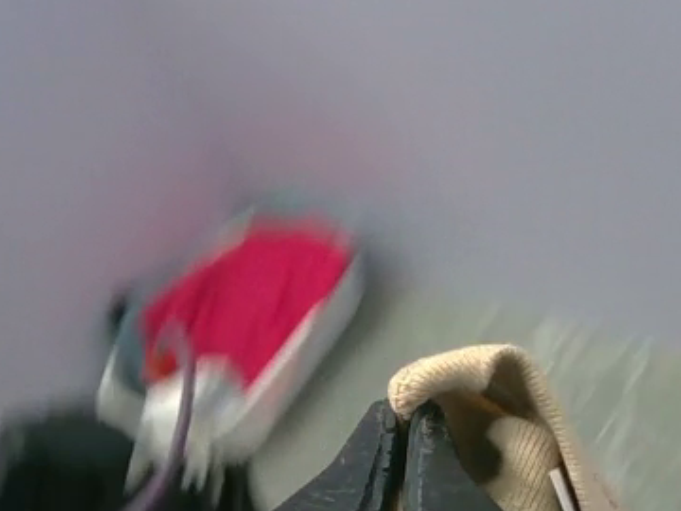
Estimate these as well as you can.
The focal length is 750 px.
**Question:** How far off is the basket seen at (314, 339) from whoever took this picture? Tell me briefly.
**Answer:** The distance from the camera to the basket seen at (314, 339) is 909 mm.

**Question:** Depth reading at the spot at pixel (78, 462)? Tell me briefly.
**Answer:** Looking through the camera, the spot at pixel (78, 462) is about 404 mm away.

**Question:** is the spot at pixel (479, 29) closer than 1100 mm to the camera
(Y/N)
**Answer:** Y

